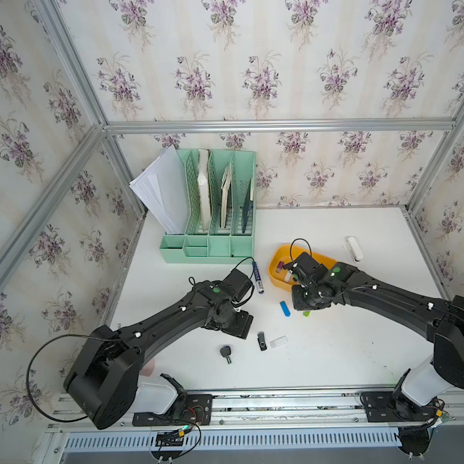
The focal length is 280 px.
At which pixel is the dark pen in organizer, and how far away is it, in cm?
(243, 226), 112.2 cm
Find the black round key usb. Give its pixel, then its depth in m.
(225, 351), 0.815 m
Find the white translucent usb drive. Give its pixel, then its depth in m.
(280, 340), 0.867 m
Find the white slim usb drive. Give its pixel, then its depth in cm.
(301, 335), 88.2 cm
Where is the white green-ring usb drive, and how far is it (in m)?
(266, 321), 0.907 m
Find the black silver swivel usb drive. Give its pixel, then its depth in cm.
(261, 336), 87.3 cm
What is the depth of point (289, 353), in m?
0.846
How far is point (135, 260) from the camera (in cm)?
105.9
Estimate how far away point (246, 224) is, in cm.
110.5
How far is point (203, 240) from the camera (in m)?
1.024
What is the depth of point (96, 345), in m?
0.428
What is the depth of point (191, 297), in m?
0.558
